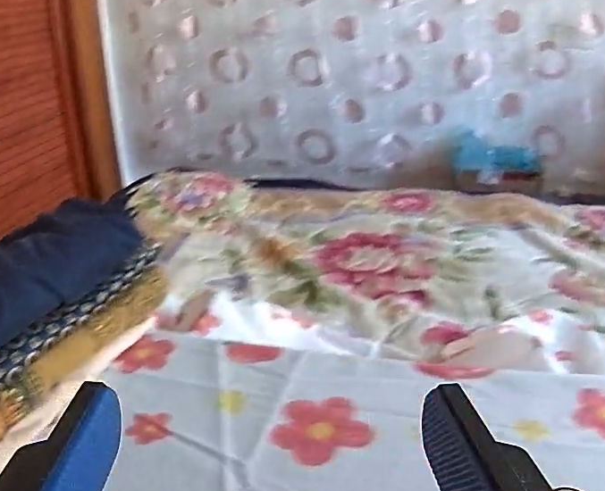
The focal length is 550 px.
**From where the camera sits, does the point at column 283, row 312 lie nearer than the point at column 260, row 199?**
Yes.

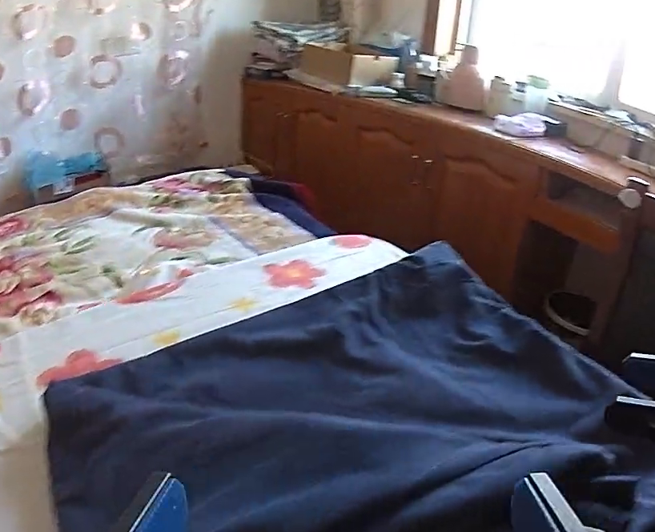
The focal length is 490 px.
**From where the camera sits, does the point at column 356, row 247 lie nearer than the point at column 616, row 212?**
Yes.

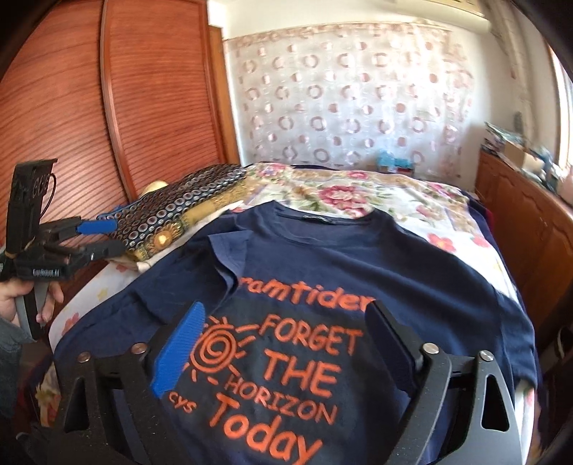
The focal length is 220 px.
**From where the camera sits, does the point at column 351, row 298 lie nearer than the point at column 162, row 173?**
Yes.

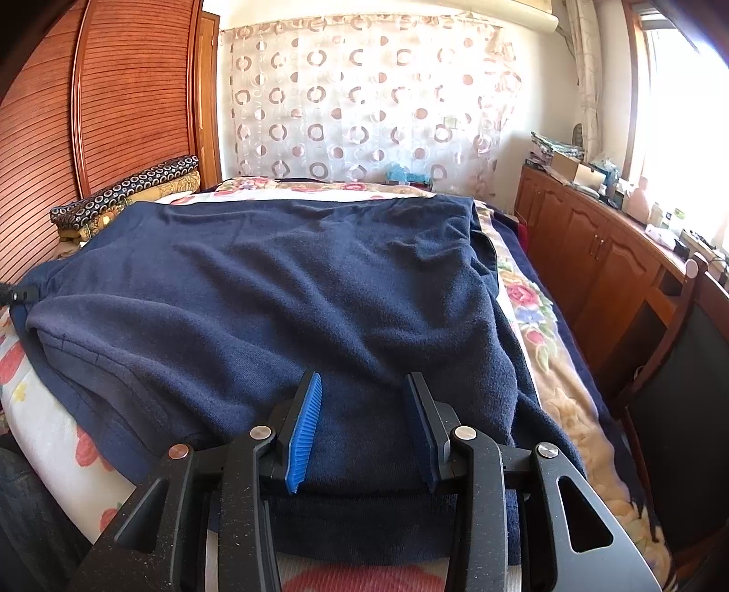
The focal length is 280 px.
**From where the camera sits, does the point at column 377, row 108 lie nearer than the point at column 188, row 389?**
No.

